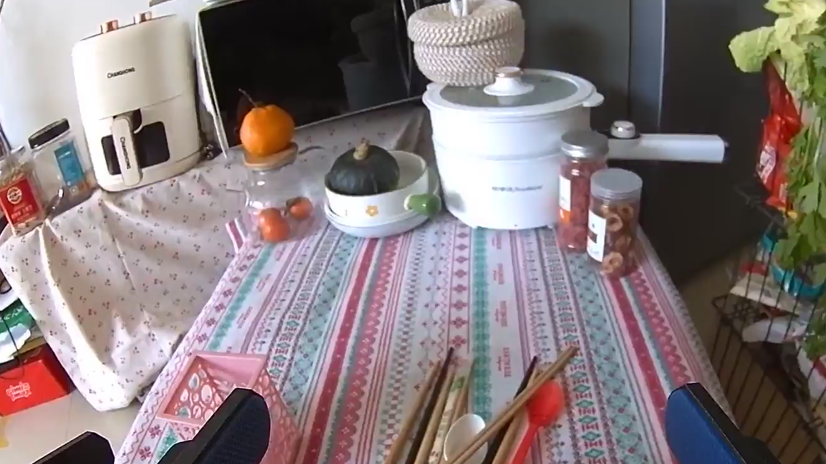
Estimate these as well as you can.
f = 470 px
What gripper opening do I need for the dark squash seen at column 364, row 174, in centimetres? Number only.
9.9

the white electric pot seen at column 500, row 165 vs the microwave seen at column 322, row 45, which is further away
microwave

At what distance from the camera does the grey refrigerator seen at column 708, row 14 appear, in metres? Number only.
0.665

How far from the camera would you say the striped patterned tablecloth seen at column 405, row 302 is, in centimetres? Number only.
54.5

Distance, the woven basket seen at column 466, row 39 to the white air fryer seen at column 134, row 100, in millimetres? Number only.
574

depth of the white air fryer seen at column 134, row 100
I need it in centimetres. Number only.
61.9

